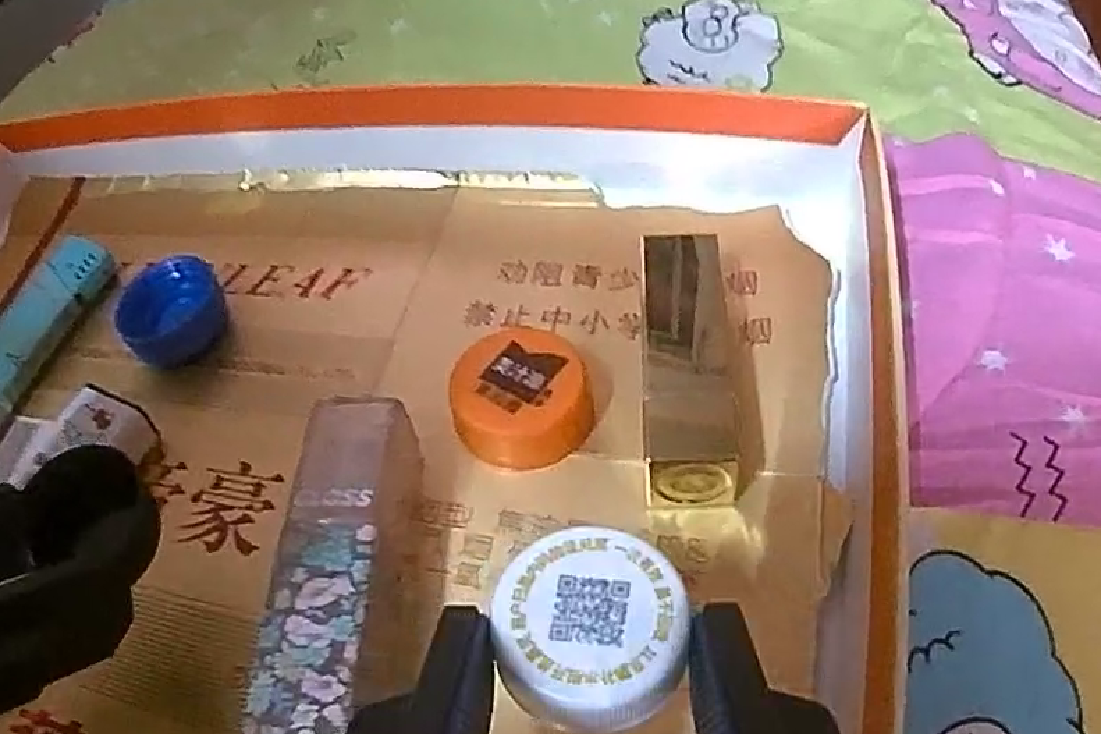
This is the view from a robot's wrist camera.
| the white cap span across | 3 cm |
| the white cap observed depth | 12 cm |
